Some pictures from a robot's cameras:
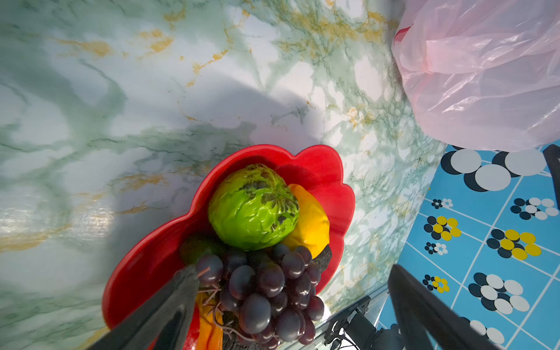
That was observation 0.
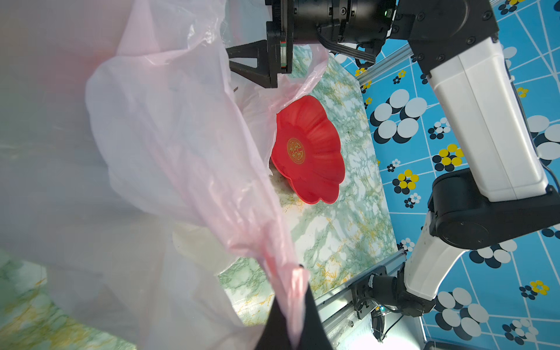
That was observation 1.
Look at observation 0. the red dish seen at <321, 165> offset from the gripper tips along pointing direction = 12.9 cm.
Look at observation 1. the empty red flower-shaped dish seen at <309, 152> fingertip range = 41.0 cm.
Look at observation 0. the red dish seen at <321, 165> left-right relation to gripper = Right.
